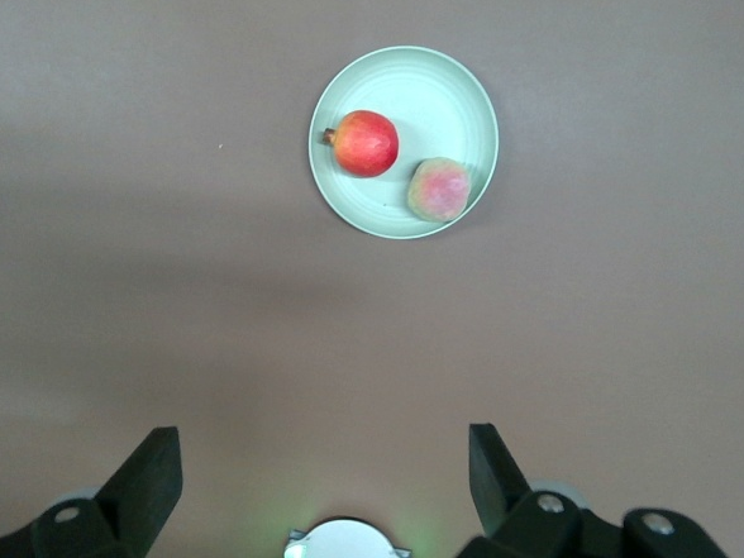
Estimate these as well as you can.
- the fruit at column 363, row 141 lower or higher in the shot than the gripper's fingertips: higher
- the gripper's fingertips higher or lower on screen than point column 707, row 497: higher
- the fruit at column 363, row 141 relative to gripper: right: 0.8 inches, up: 5.6 inches and forward: 15.4 inches
